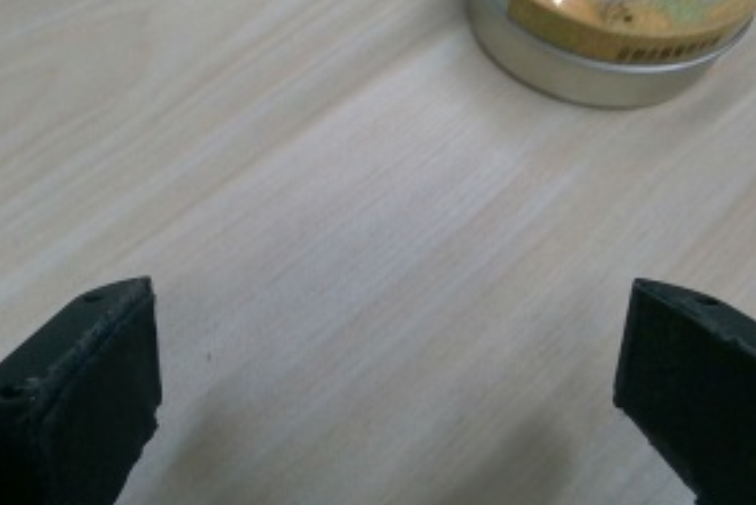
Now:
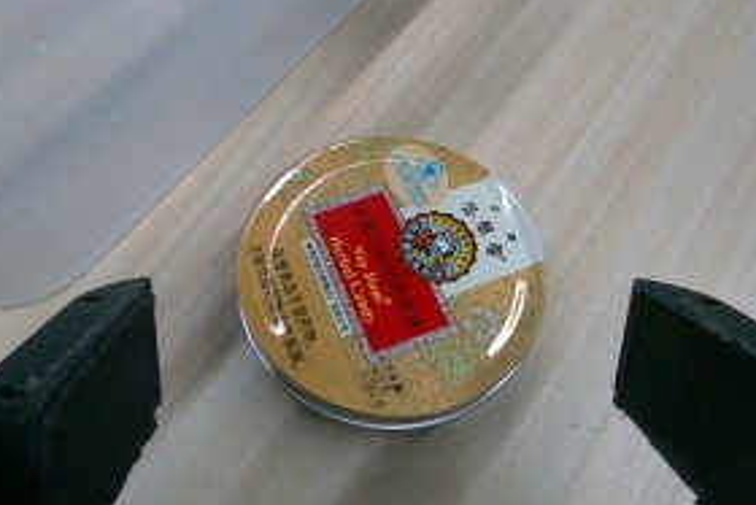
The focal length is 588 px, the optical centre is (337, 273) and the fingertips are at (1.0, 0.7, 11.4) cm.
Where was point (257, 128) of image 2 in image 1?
out of view
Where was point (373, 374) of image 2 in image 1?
[606, 6]
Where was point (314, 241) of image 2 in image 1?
out of view
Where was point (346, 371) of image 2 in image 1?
[582, 1]
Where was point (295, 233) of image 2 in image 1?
out of view
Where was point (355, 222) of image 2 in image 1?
out of view
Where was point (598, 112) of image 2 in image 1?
out of view
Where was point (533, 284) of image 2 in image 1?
out of view
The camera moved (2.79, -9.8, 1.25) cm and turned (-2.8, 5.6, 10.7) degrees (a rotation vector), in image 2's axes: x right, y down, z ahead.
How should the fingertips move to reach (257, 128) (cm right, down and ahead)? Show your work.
In image 1: out of view, so can't triangulate
Estimated depth: about 17.8 cm
Right of the camera = (x - centre x) * depth / focal length = (257 - 337) * 17.8 / 588 = -2.4 cm
Down from the camera = (y - centre y) * depth / focal length = (128 - 273) * 17.8 / 588 = -4.4 cm
From the fingertips = (right, down, depth) - fingertips = (-2.4, -4.4, 17.8) - (1.0, 0.7, 11.4) = (-3.4, -5.1, 6.4) cm
Between the fingers? no
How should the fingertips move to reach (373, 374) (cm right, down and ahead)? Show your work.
In image 1: (606, 6)
Lens distortion: small
Without the rotation = (606, 6) rotated by (2.8, -5.6, -10.7) degrees = (490, -59)
Parallax in y = -59 - 374 = -433 px
Pixels from centre = -59 - 273 = -332 px
Depth = (focal length * move down - pixels from centre * move ahead) / parallax = (588 * (-9.8) - (-332) * 1.25) / (-433) = (-5762.4 - (-415)) / (-433) = -5347.4 / (-433) = 12.3 cm
Right of the camera = (x - centre x) * depth / focal length = (373 - 337) * 12.3 / 588 = 0.8 cm
Down from the camera = (y - centre y) * depth / focal length = (374 - 273) * 12.3 / 588 = 2.1 cm
From the fingertips = (right, down, depth) - fingertips = (0.8, 2.1, 12.3) - (1.0, 0.7, 11.4) = (-0.2, 1.4, 0.9) cm
Between the fingers? maybe
